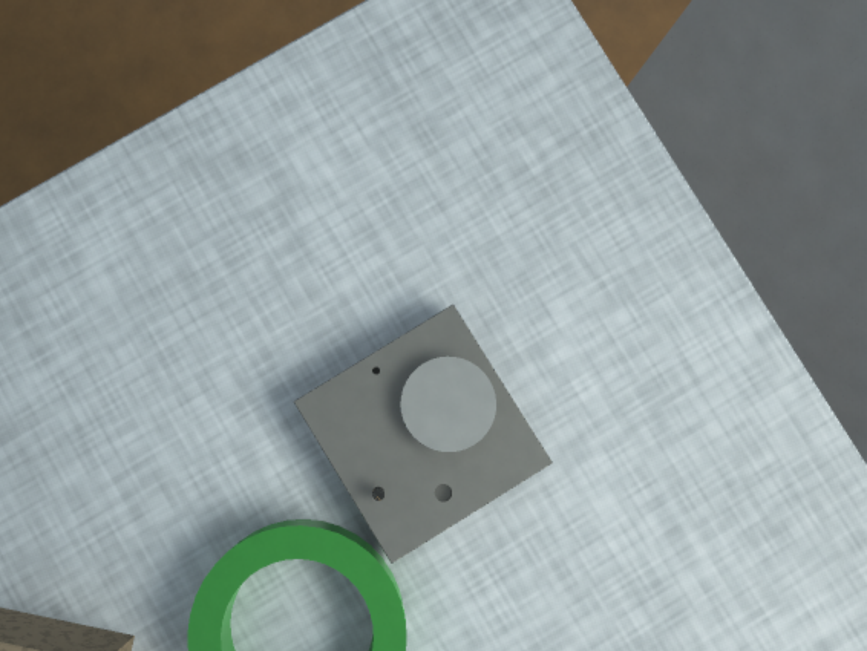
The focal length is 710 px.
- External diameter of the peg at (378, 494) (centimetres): 0.6
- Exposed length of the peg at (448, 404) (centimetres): 0.7
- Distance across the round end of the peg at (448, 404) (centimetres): 4.8
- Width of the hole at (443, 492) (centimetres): 0.9
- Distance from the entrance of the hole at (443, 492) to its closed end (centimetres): 0.3
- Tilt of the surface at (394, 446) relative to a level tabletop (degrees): 0
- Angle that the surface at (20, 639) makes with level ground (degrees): 89
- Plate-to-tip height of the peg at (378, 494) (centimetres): 0.9
